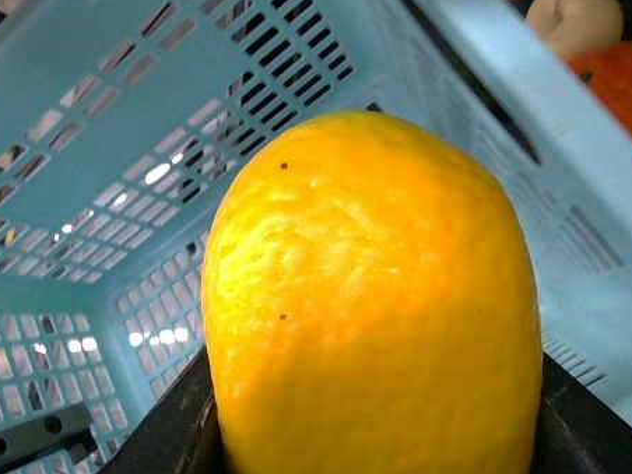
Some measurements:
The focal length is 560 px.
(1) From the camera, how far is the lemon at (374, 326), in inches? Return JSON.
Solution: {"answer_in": 2.6}
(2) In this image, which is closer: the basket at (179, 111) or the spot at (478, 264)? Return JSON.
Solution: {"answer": "spot at (478, 264)"}
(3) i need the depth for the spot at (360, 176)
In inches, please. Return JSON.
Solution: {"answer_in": 2.8}
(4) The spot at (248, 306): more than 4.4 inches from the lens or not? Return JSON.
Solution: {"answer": false}
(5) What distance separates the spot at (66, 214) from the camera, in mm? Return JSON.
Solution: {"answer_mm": 363}
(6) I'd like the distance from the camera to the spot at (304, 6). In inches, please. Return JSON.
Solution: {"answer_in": 12.8}
